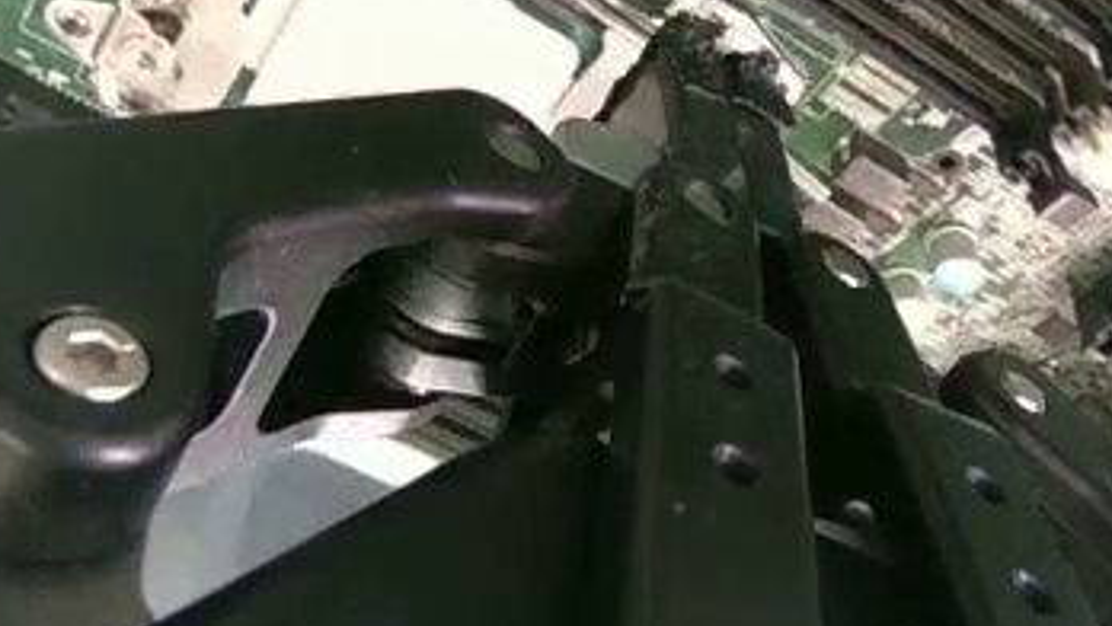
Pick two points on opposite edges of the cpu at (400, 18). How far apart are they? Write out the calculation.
Physical size ≈ 3.9 cm
Edges: (291, 11), (556, 28)
Apparent size = √((556 − 291)² + (28 − 11)²) = 266 px
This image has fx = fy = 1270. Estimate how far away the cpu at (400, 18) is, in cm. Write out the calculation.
Depth = focal length × physical size / apparent size = 1270 × 3.9 / 266 = 18.6 cm
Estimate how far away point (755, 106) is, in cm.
14.8
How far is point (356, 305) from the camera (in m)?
0.107
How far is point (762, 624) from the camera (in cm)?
7.0
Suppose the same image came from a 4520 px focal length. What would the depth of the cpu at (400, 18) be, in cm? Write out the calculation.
Depth = focal length × physical size / apparent size = 4520 × 3.9 / 266 = 66.3 cm
